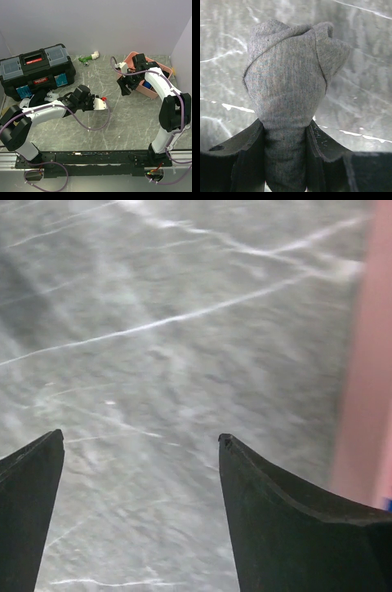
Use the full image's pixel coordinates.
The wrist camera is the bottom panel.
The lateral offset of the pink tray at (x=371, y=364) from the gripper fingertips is 132 millimeters to the right.
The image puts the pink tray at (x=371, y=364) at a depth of 203 millimeters.
